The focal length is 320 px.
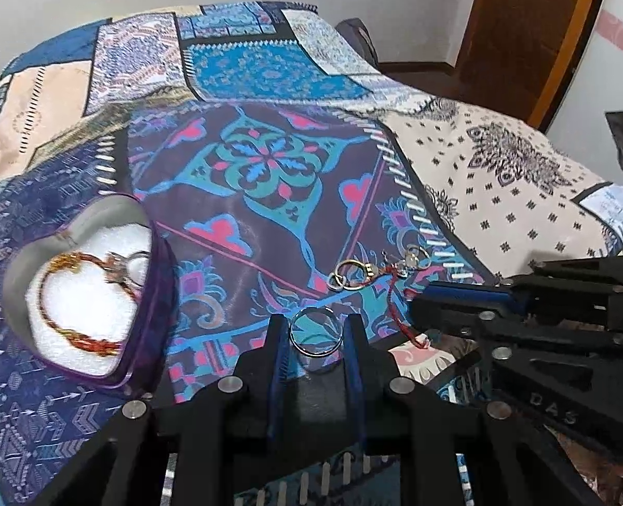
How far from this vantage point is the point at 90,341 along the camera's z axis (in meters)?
0.115

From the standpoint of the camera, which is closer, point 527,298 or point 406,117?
point 527,298

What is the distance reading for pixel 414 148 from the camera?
23.9 cm

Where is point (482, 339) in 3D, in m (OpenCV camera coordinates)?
(0.069, 0.036, 0.113)

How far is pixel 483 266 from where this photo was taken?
19.2cm

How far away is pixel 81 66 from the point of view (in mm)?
382

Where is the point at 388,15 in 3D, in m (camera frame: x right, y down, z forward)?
(0.419, -1.305, 1.363)

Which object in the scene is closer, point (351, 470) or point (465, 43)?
point (351, 470)

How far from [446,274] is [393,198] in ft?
0.211

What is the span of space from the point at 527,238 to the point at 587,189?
0.102 metres

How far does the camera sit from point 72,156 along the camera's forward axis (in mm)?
185

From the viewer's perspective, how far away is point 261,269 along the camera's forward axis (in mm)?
174

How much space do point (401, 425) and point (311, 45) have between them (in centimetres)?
64.7

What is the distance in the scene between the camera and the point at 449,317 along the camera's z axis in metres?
0.138

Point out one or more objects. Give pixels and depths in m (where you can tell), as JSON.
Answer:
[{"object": "red-gold bracelet", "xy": [63, 330]}, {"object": "purple heart-shaped box", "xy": [82, 293], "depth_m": 0.126}, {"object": "silver ring", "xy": [314, 331]}, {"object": "wooden door", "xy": [535, 3]}, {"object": "patchwork bedspread", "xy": [265, 170], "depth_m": 0.196}]

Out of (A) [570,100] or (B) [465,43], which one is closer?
(A) [570,100]

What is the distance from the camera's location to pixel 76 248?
140mm

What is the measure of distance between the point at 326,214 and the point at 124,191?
133 mm
